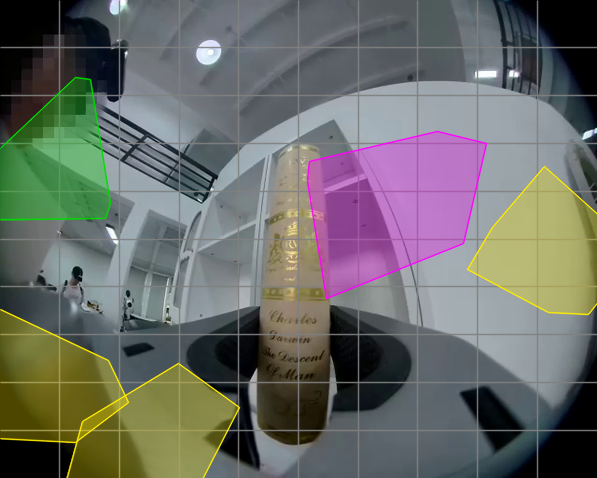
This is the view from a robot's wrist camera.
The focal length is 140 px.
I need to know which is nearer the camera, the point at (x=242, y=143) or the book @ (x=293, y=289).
the book @ (x=293, y=289)
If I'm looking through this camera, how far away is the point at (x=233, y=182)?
approx. 62.2 centimetres
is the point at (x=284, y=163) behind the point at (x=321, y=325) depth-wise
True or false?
true
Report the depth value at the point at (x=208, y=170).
approx. 243.4 centimetres
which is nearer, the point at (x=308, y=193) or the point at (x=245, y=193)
the point at (x=308, y=193)
